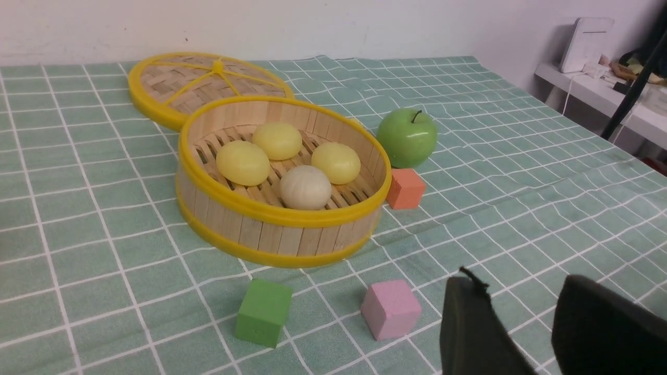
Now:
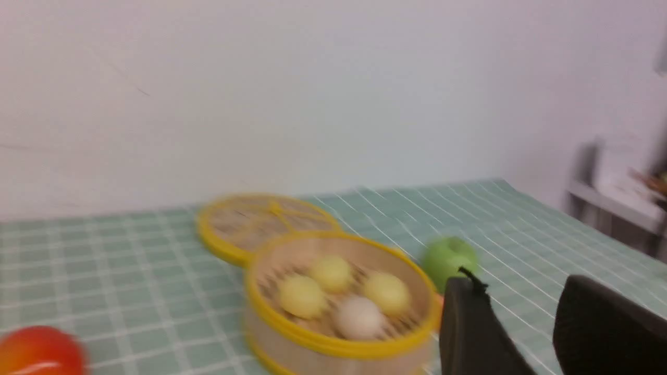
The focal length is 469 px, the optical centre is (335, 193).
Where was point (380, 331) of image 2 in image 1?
[328, 201]
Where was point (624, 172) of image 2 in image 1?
[593, 57]
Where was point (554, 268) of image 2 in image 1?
[513, 148]
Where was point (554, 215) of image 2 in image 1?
[519, 96]
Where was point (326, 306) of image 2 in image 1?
[270, 174]
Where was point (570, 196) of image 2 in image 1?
[536, 78]
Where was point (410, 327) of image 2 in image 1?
[360, 197]
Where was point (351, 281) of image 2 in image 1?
[301, 150]
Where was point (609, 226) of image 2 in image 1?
[567, 109]
